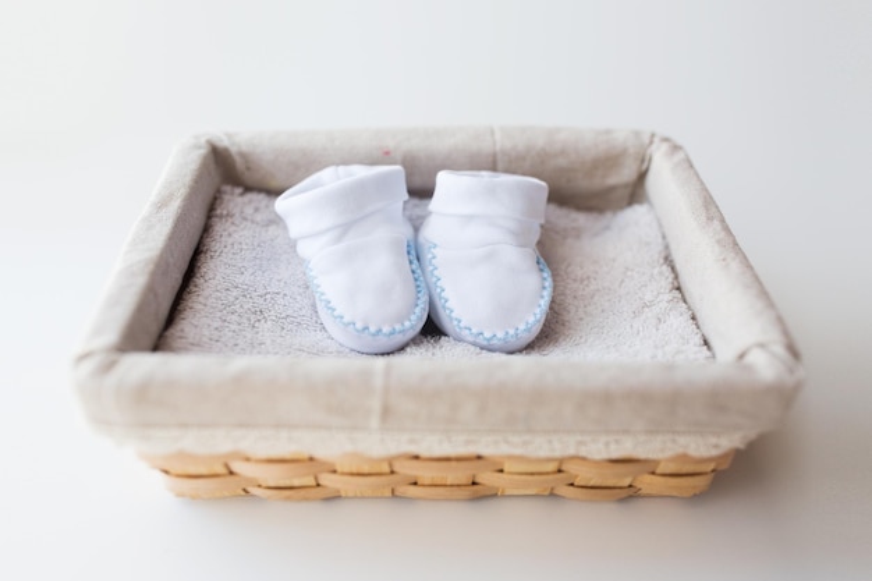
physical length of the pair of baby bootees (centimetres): 12
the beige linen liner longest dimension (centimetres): 26
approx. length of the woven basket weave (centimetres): 23
